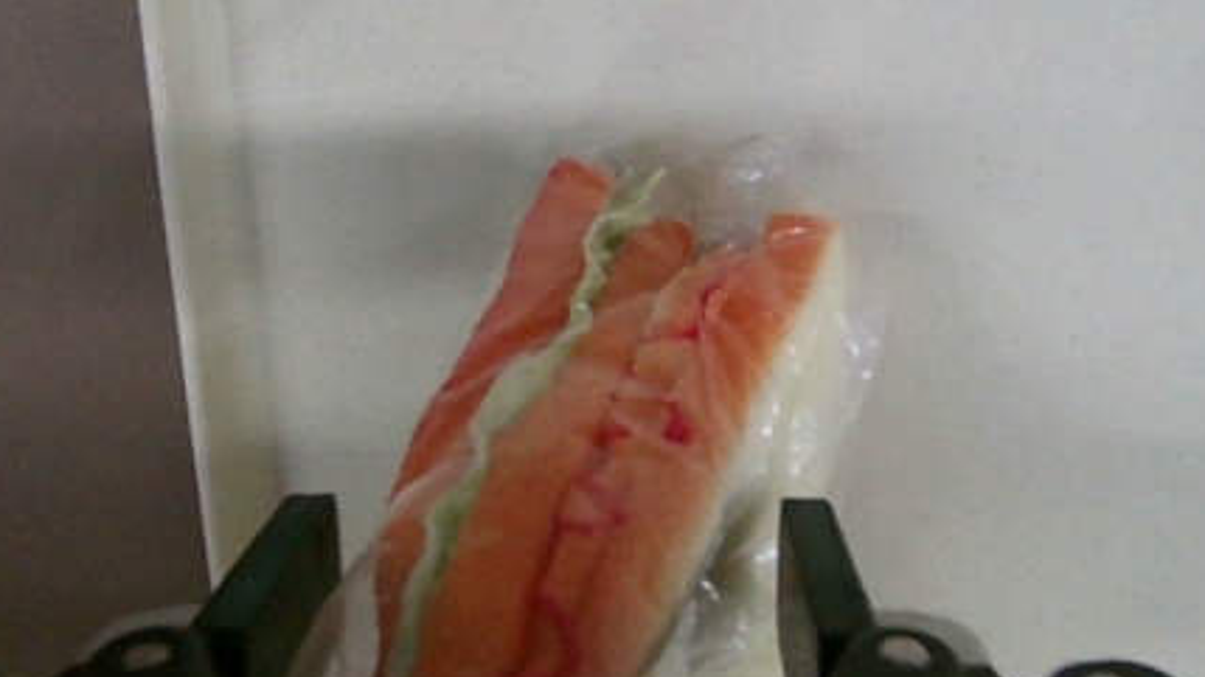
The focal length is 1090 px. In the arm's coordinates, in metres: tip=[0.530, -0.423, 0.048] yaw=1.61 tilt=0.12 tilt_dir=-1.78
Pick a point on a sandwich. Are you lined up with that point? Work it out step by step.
Sandwich: at (582, 504)
Spot straight below the gripper: (564, 540)
Gap right in the picture: about 0.009 m
Gap up in the picture: about 0.020 m
Picture right, in the arm's axes = (cos(yaw), sin(yaw)) = (cos(1.61), sin(1.61)) = (-0.039, 0.999)
Picture up, in the arm's axes = (-sin(yaw), cos(yaw)) = (-0.999, -0.039)
Move = gap right * picture right + gap up * picture up = 0.009 * (-0.039, 0.999) + 0.020 * (-0.999, -0.039) = (-0.020, 0.008) m
Goal = tip + move = (0.530, -0.423) + (-0.020, 0.008) = (0.510, -0.415) m
Distance to move = sqrt((-0.020)^2 + 0.008^2) = 0.022 m
Lined up (within 0.02 m)? 0.022 >= 0.02, so no
